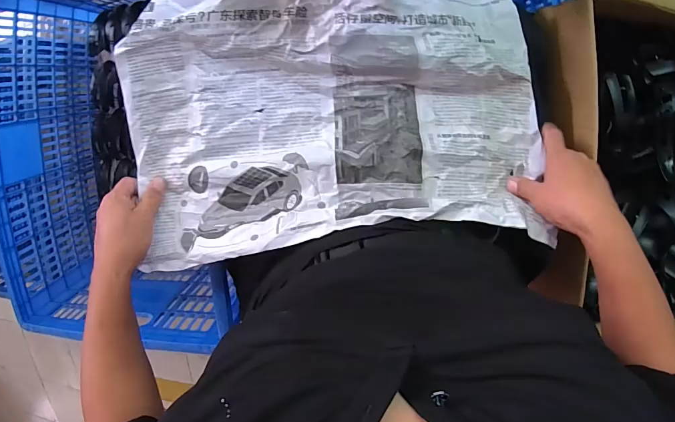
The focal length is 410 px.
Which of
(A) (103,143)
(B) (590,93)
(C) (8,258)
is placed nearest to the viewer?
(B) (590,93)

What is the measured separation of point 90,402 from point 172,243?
217 mm

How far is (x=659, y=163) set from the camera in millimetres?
527

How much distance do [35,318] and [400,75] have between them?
0.77 m

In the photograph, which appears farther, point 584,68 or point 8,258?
point 8,258

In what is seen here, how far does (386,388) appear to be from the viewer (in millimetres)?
212

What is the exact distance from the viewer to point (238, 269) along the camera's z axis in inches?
21.44

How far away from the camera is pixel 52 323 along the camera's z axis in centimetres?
60.6

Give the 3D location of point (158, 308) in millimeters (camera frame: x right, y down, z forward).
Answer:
(-317, 167, 662)

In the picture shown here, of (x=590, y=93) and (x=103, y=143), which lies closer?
(x=590, y=93)

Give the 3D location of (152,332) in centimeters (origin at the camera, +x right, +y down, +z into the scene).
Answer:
(-29.3, 18.7, 58.3)

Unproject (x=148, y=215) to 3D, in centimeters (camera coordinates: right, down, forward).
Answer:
(-23.2, 0.2, 46.8)

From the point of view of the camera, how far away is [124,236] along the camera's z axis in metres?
0.43

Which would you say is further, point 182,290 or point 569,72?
point 182,290

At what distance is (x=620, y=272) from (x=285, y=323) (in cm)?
32.0

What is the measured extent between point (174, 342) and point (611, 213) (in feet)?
1.99

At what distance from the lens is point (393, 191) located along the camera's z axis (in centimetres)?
46.3

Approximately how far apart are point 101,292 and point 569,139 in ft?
2.06

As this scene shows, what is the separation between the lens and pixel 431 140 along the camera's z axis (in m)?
0.47

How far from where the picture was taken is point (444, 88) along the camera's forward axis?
1.557ft

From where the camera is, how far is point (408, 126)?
1.549 feet

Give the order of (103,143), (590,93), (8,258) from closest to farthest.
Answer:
(590,93), (8,258), (103,143)

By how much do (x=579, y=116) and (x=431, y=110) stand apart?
209mm
